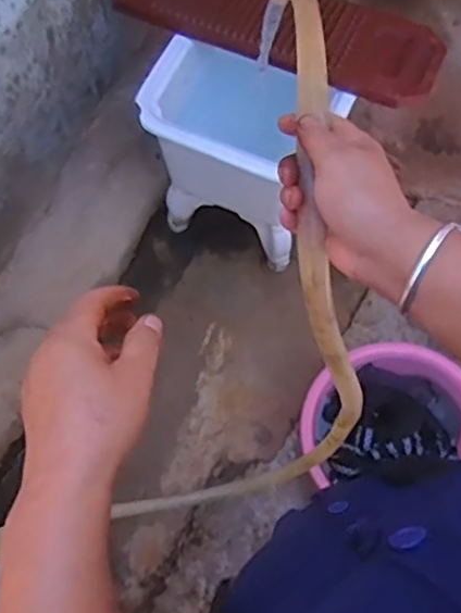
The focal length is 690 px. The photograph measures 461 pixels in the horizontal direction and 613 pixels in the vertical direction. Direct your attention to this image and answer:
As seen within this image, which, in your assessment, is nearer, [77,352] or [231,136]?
[77,352]

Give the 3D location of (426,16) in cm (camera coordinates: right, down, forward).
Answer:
(51.9, -76.6, 179.9)

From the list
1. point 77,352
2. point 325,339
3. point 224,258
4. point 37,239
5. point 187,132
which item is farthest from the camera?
point 224,258

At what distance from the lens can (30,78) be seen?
1.163 meters

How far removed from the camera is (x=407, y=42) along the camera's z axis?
47.31 inches

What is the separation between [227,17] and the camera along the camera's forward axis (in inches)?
48.00

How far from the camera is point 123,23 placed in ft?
4.303

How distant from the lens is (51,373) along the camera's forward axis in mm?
358

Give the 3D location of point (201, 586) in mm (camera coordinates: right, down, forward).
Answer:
(-49, 478, 1195)

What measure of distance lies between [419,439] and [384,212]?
0.904 metres

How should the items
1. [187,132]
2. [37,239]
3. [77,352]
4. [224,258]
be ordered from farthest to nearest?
[224,258] > [37,239] > [187,132] > [77,352]

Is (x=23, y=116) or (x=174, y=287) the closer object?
(x=23, y=116)

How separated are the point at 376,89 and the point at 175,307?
60.6 cm

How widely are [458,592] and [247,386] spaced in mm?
1183

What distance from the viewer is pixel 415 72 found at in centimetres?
117.6

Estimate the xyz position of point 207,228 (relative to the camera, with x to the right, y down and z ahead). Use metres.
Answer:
(-0.054, -0.178, 1.576)

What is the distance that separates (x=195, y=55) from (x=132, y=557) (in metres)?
0.901

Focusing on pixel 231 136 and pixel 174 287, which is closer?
pixel 231 136

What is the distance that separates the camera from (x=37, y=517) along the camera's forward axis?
1.060 feet

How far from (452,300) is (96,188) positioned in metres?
1.132

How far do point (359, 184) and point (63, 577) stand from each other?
0.264 metres

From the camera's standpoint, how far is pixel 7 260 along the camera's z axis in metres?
1.267

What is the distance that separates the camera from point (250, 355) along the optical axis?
4.625 feet
